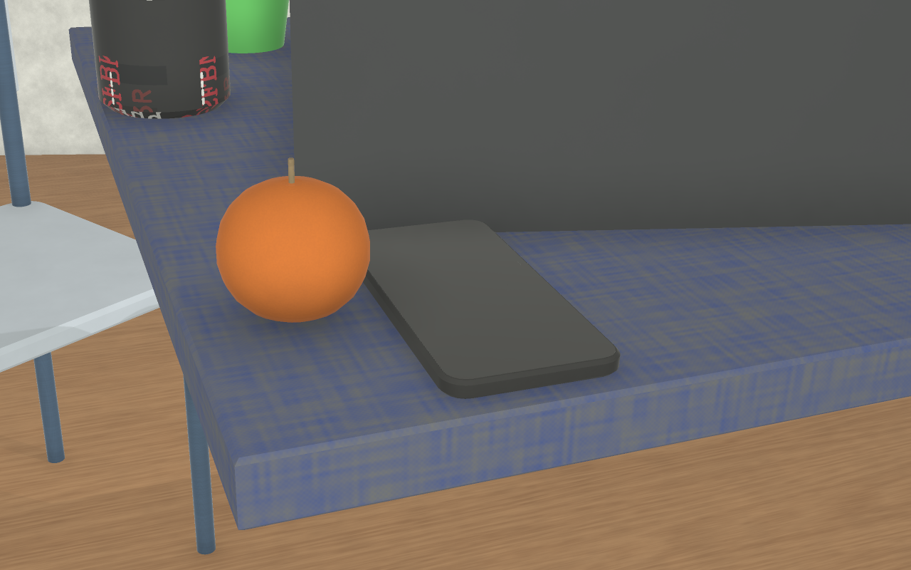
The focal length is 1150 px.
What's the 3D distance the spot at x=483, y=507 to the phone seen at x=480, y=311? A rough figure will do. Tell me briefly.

Roughly 1416 millimeters.

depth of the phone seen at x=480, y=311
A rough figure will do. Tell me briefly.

Close to 480 millimeters.

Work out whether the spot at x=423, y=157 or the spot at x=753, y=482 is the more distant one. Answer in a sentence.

The spot at x=753, y=482 is the more distant one.

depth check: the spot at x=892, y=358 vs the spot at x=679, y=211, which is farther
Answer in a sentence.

The farther one is the spot at x=679, y=211.

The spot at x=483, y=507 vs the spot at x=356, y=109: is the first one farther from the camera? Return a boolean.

True

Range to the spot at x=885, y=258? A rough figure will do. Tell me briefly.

567 millimeters or so.

